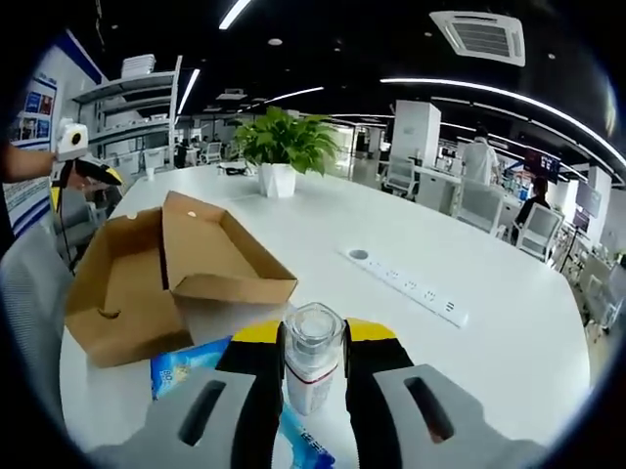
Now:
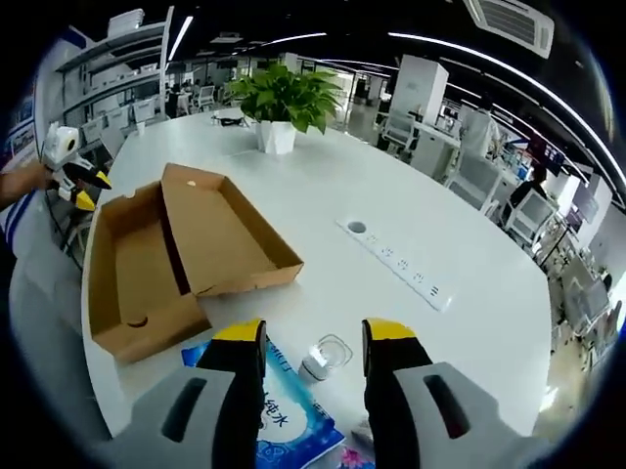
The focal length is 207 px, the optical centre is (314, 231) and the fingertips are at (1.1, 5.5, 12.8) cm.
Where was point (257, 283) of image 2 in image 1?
[246, 297]
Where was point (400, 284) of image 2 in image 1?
[410, 303]
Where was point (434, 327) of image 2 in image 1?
[453, 343]
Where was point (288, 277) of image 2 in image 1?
[281, 298]
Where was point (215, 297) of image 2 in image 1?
[199, 307]
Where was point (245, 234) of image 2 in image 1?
[239, 259]
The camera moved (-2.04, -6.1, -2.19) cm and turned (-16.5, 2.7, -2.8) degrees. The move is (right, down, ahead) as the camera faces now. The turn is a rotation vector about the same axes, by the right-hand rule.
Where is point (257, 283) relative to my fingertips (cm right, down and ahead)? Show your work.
Same point in image 1: (246, 297)
Lens distortion: small
With the camera's turn undone = (246, 297) rotated by (16.5, -2.7, 2.8) degrees = (237, 232)
Parallax in y = 232 - 283 = -51 px
Pixels from centre = 232 - 231 = 1 px
Depth = (focal length × move down - pixels from centre × move ahead) / parallax = (207 × (-6.1) - 1 × (-2.19)) / (-51) = (-1262.7 - (-2.19)) / (-51) = -1260.51 / (-51) = 24.7 cm
Right of the camera ≈ -7.1 cm
Down from the camera ≈ 6.6 cm
From the fingertips = (right, down, depth) - fingertips = (-7.1, 6.6, 24.7) - (1.1, 5.5, 12.8) = (-8.2, 1.1, 11.9) cm
Would the fingertips close on that exact spot? no
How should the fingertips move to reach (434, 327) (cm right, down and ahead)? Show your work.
Same point in image 1: (453, 343)
Lens distortion: too large to triangulate
Estimated depth ≈ 27.6 cm
Right of the camera ≈ 20.3 cm
Down from the camera ≈ 16.3 cm
From the fingertips = (right, down, depth) - fingertips = (20.3, 16.3, 27.6) - (1.1, 5.5, 12.8) = (19.2, 10.8, 14.8) cm
Would the fingertips close on that exact spot? no
